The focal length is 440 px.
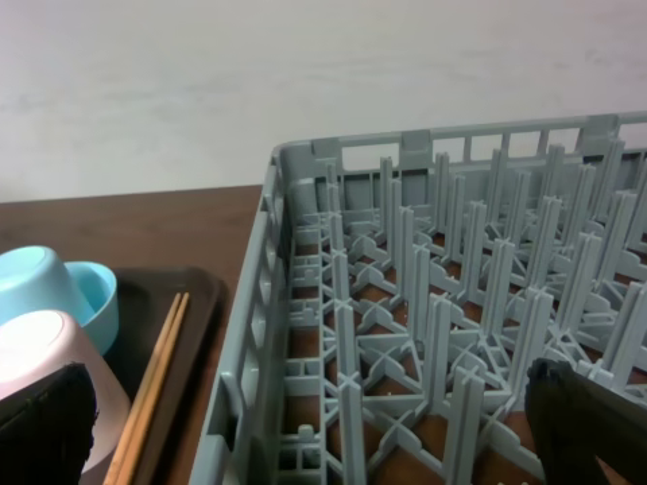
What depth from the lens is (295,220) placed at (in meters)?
0.472

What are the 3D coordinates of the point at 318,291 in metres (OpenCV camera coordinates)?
(-0.004, 0.044, 0.390)

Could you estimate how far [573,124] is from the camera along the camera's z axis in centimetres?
44.2

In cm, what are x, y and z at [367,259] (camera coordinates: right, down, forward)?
(4.2, 1.6, 42.7)

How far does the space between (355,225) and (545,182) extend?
0.610 ft

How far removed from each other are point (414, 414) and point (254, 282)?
0.126 m

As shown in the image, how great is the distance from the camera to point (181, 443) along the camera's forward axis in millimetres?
275

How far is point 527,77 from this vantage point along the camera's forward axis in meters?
0.544

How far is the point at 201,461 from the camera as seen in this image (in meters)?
0.156

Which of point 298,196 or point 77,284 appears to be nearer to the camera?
point 77,284

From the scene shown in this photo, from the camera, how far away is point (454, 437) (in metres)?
0.230

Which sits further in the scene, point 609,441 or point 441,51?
point 441,51

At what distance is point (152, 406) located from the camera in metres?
0.290

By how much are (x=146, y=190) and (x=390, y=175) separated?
0.369 meters

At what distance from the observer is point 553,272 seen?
0.385 metres

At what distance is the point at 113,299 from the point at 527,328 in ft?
0.959

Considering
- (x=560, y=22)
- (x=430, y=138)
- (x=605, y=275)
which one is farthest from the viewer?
(x=560, y=22)
